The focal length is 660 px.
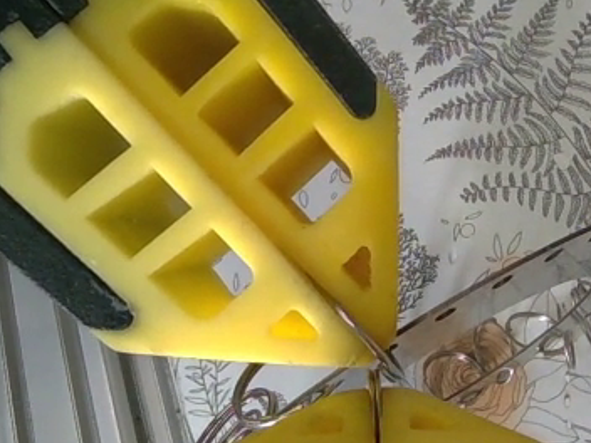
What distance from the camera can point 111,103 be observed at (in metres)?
0.082

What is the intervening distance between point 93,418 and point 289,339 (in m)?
0.227

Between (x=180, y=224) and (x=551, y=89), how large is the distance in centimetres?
22.1

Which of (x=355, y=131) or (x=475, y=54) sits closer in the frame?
(x=355, y=131)

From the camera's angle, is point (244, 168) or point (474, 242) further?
point (474, 242)

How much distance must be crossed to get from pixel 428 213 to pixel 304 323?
0.181 m

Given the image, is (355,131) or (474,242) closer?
(355,131)

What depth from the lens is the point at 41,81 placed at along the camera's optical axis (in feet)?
0.265

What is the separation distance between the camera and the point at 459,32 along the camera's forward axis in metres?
0.285

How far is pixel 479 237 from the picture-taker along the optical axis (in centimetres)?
25.5

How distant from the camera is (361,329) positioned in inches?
3.68

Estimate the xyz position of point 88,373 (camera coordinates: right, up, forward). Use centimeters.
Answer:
(-8.9, -6.5, 30.0)

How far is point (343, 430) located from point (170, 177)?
0.037 meters

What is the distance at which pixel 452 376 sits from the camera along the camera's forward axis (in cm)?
24.3

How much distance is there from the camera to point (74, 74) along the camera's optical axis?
0.080 metres

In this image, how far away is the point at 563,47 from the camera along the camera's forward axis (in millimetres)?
265

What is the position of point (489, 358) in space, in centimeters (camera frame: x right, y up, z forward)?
(7.2, -5.1, 24.0)

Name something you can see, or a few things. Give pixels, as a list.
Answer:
- keyring (564, 276)
